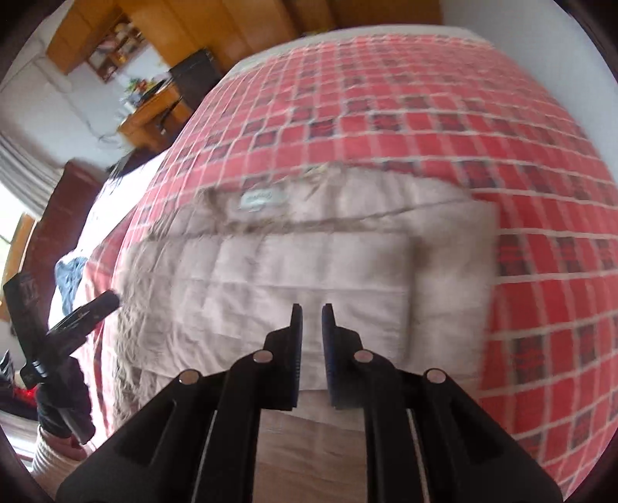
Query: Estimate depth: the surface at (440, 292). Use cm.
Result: 16.9 cm.
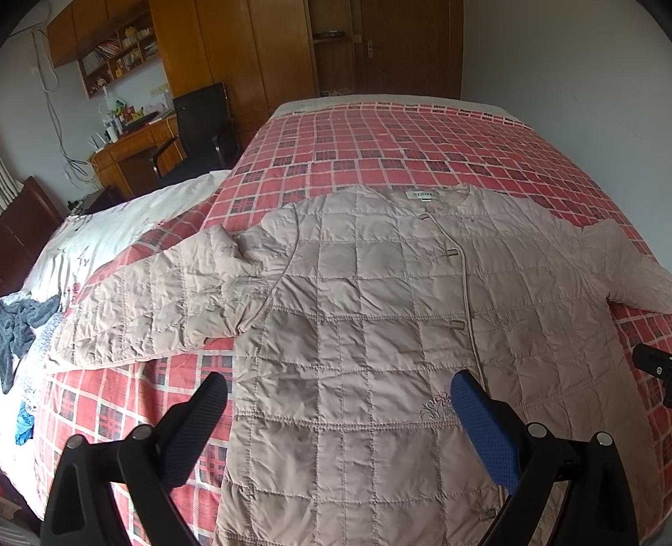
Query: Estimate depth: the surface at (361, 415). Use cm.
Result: 21.4 cm.
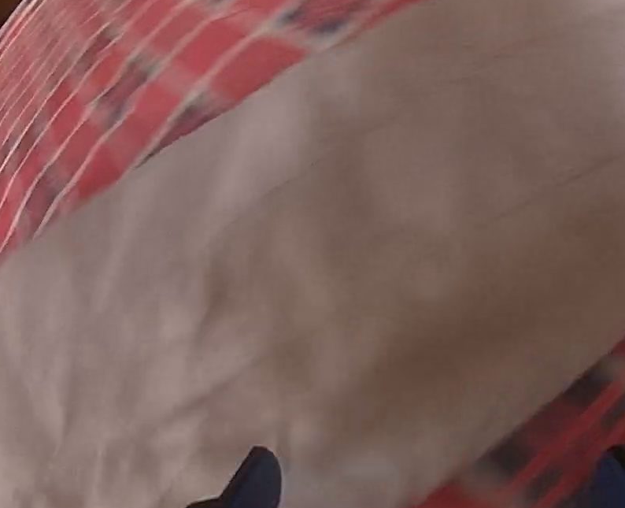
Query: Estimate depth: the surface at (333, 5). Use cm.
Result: 19.9 cm.
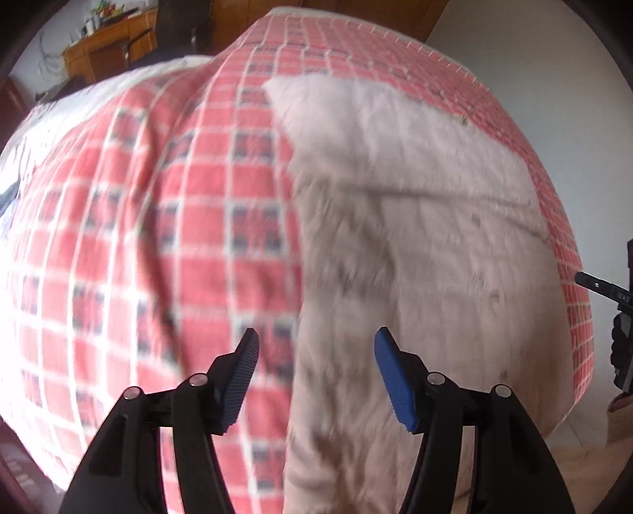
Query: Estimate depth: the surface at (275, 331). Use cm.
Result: 17.2 cm.
